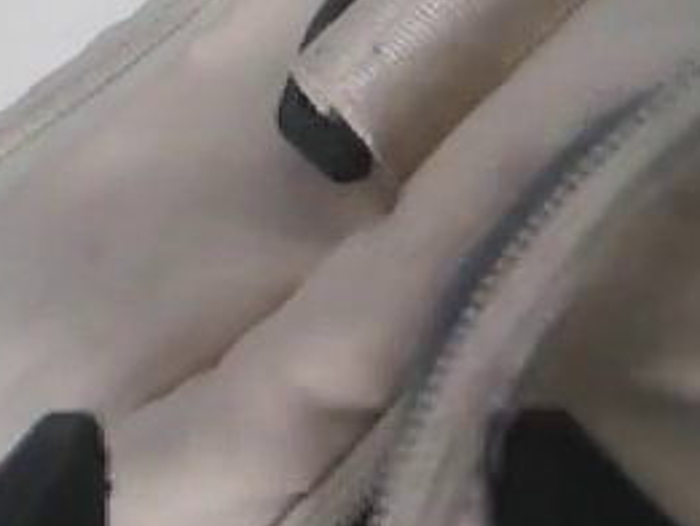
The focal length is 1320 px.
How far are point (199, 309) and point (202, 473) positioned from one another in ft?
0.117

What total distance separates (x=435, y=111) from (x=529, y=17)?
0.018m

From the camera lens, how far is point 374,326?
0.462 feet

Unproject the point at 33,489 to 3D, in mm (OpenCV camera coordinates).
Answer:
(-24, 17, 100)

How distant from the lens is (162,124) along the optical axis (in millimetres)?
176

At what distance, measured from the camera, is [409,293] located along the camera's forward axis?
0.142 metres

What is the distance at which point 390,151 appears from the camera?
16.2 centimetres

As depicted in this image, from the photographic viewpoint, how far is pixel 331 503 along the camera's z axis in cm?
13.6

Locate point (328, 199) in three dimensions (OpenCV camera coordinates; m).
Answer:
(-0.003, -0.008, 0.176)

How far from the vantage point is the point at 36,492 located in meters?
0.099

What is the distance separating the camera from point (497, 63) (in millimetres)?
167

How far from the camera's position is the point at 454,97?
6.52 inches

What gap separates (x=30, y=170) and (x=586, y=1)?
0.248 feet

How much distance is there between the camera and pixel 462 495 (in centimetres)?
11.5

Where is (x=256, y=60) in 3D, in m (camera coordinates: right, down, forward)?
(-0.013, -0.028, 0.179)

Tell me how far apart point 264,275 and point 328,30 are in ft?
0.108
